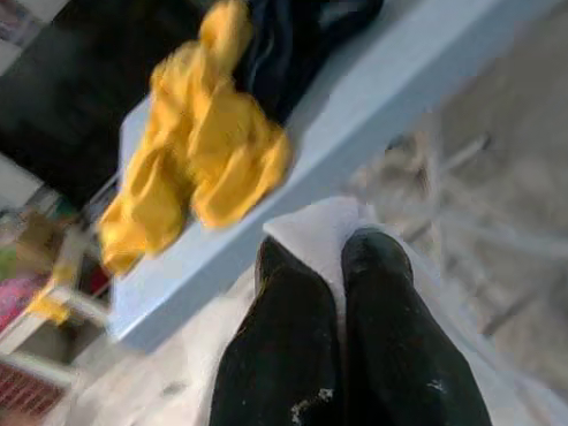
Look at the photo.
Q: Which is nearer to the camera, would you say: point column 284, row 132 or the white cloth at pixel column 316, row 221?
A: Looks like the white cloth at pixel column 316, row 221.
Q: Quick sanity check: point column 158, row 162 more than 1000 mm out from the camera?
A: No.
Q: What is the depth separation between point column 440, row 46 and point column 536, row 337, the farther of the two, in millimeters?
A: Point column 536, row 337 is farther by 458 mm.
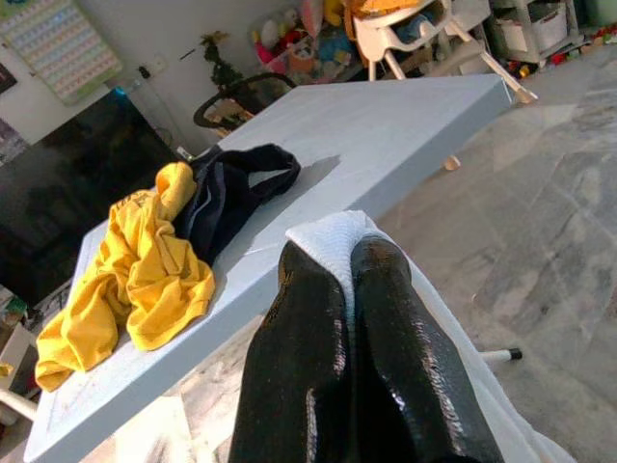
Q: Which is nearer to the camera, would you say: point column 508, row 345 or the white cloth at pixel column 327, row 237?
A: Looks like the white cloth at pixel column 327, row 237.
Q: Quick sanity check: point column 394, row 245 more than 200 mm out from the camera?
A: No.
Q: What is the depth separation between point column 118, row 211 and point column 535, row 307, the farther of the two, in millimeters?
A: Point column 535, row 307 is farther by 410 mm.
